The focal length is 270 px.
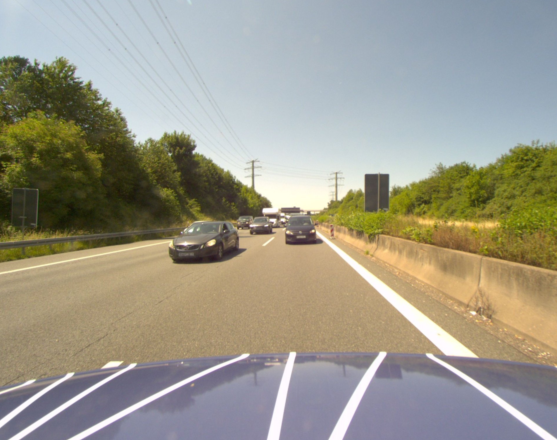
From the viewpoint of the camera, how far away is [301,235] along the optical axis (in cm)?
1490

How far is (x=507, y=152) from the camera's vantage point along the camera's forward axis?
44.0 meters

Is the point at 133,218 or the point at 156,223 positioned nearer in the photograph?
the point at 133,218

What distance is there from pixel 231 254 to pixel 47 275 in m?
6.21

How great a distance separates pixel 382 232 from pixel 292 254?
397cm

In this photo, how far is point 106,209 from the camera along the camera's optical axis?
1050 inches

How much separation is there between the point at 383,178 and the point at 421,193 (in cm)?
5014

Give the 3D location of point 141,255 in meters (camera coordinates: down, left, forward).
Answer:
(1.70, 6.49, 13.17)

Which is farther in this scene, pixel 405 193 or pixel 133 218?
pixel 405 193

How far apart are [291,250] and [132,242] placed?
13543 mm

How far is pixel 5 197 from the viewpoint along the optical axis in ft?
56.8

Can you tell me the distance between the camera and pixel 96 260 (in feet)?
39.9

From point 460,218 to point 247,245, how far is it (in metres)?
37.7

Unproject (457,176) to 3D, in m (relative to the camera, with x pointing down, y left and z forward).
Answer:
(-8.13, -33.43, 47.63)

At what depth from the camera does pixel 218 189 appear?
2773 inches

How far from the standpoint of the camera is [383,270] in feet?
25.3

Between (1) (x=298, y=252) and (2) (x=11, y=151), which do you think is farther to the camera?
(2) (x=11, y=151)

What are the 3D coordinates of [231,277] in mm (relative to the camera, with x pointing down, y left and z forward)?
(1624, 1300, 7565)

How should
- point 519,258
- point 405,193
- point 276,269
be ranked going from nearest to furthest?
point 519,258
point 276,269
point 405,193

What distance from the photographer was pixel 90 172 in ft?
68.4

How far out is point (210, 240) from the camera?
32.5 ft

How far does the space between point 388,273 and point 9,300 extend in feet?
29.7

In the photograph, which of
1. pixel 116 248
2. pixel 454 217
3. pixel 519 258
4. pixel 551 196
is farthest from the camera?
pixel 454 217
